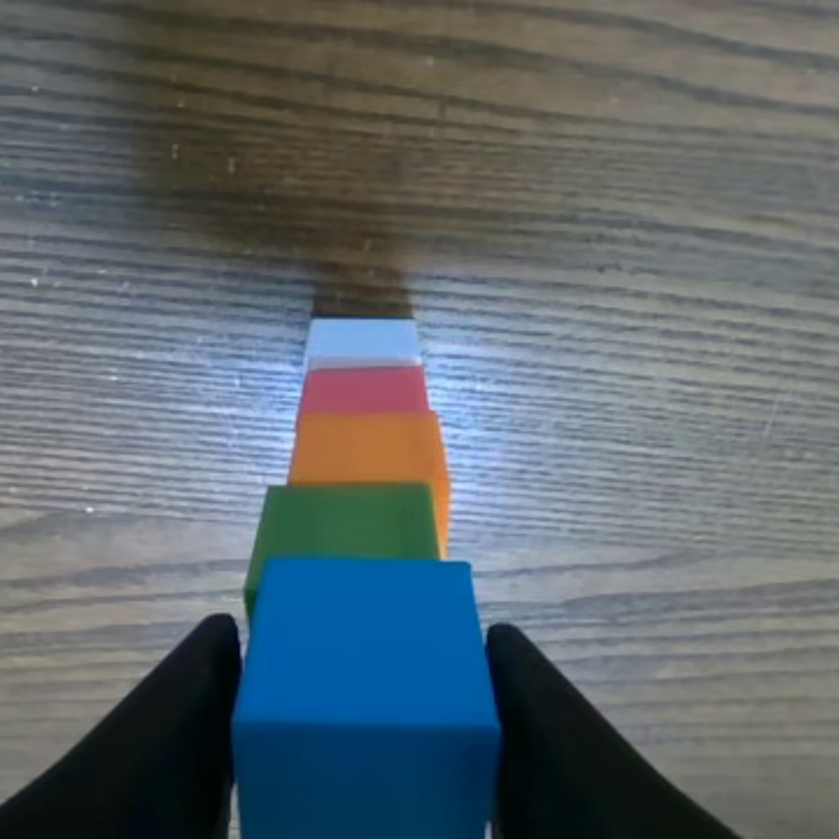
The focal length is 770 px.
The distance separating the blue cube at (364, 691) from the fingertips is 18 millimetres.
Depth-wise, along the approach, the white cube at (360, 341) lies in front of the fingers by 90 millimetres.
